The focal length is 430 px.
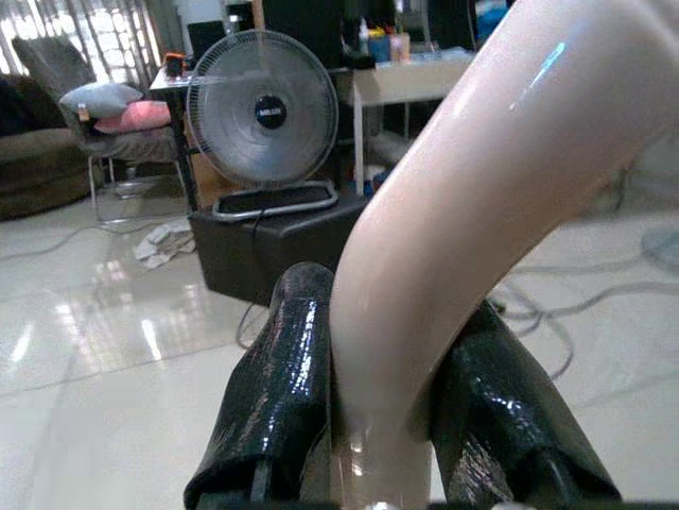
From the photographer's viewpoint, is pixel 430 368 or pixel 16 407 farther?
pixel 16 407

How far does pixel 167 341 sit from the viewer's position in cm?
122.5

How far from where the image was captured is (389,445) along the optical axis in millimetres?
73

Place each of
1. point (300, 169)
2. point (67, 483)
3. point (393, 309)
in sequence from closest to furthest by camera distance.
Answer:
point (393, 309)
point (67, 483)
point (300, 169)

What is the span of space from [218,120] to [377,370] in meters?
1.174

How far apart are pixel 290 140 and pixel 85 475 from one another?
92.4 centimetres

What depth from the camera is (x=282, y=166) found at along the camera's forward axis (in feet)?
4.035

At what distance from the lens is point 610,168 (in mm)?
84

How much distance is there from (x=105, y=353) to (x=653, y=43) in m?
1.363

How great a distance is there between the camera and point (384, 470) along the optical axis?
77 millimetres

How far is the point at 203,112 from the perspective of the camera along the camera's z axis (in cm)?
111.7

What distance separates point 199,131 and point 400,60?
0.739m

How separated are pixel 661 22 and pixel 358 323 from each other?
0.071 meters

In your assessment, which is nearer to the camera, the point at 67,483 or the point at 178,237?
the point at 67,483

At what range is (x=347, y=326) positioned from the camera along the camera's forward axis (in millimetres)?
66

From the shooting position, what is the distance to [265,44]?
3.689 feet

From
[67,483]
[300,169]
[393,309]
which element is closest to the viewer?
[393,309]

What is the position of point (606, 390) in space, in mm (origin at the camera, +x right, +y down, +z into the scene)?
(624, 324, 1003)

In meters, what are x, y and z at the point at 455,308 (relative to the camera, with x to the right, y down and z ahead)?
(0.016, 0.008, 0.061)

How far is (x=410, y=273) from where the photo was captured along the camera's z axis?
60 millimetres

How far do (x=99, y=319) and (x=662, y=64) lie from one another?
150.6cm

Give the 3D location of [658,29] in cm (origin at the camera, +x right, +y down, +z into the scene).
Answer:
(5.4, -3.8, 7.2)

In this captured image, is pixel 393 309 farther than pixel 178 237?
No
